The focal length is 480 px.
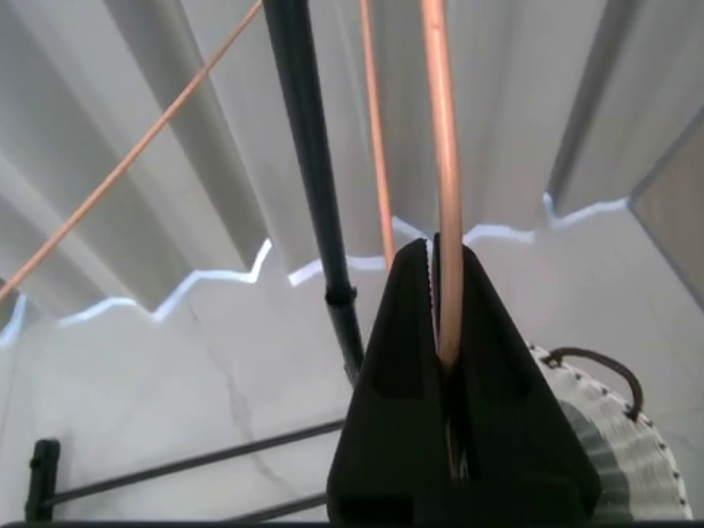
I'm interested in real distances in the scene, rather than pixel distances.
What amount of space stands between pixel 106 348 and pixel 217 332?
0.277 meters

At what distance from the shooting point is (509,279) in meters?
1.274

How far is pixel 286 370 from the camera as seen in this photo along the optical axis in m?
1.179

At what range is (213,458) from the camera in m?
1.072

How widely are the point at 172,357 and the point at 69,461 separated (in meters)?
0.301

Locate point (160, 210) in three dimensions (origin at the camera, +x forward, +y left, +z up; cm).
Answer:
(106.9, 41.4, 11.7)

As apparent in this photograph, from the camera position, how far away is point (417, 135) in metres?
1.000

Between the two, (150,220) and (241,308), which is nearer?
(150,220)

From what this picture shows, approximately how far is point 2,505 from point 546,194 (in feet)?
5.048

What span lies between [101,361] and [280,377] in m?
0.450

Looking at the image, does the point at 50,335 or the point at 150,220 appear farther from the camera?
the point at 50,335

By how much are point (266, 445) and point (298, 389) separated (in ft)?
0.470

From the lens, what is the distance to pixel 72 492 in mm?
1051

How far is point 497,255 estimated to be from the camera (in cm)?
131.7

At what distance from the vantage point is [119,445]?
111.0 centimetres

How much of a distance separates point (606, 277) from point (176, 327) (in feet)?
3.800

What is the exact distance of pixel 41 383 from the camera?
3.938 feet

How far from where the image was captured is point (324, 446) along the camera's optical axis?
1071 millimetres

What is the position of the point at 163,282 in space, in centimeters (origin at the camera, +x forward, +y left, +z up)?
(122.8, 46.8, -4.6)

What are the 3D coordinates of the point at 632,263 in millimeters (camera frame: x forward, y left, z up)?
(1271, -795, 2)
